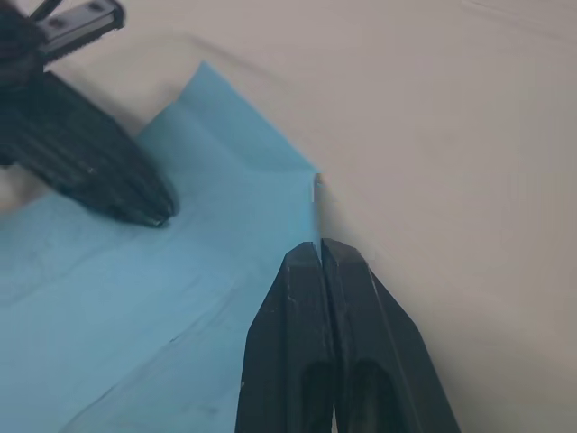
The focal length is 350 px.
1. The surface at (195,314) or the surface at (259,343), which one's closer?
The surface at (259,343).
2. The surface at (276,146) or the surface at (271,333), which one's closer?
The surface at (271,333).
3. The surface at (304,230) or the surface at (141,159), which one's closer?
The surface at (304,230).
